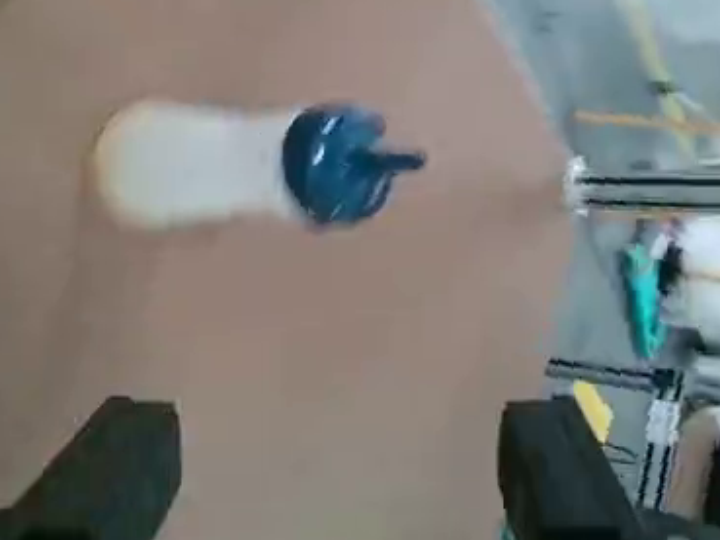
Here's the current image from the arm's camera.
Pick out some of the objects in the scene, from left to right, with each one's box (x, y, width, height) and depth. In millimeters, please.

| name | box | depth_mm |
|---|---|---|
| white bottle with blue cap | [94, 99, 331, 131] | 411 |
| white plastic container | [94, 99, 208, 131] | 412 |
| teal object | [283, 105, 142, 121] | 348 |
| teal object | [620, 244, 45, 115] | 3175 |

